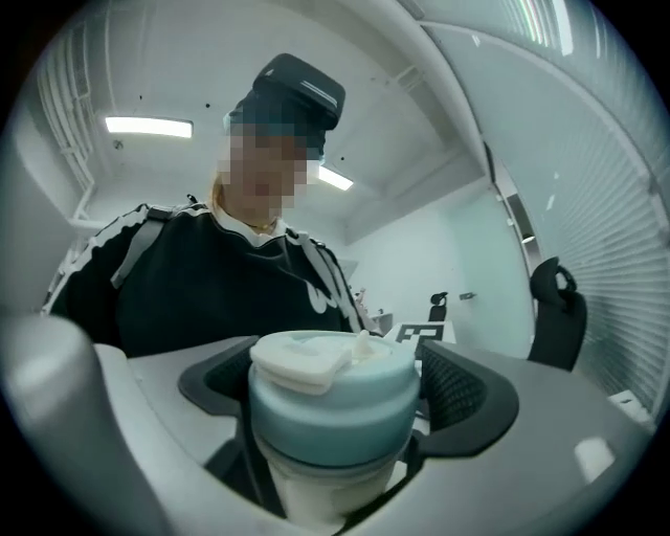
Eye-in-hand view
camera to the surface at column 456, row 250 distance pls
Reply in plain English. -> About 1.92 meters.
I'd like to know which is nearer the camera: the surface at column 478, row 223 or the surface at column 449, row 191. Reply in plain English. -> The nearer one is the surface at column 478, row 223.
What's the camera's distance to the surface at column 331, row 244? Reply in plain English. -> The depth is 3.71 meters.
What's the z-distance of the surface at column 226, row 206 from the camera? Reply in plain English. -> Approximately 0.24 meters.
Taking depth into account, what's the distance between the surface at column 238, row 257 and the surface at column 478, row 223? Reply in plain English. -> roughly 2.56 meters
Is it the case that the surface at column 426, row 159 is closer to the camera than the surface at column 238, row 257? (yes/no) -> No.
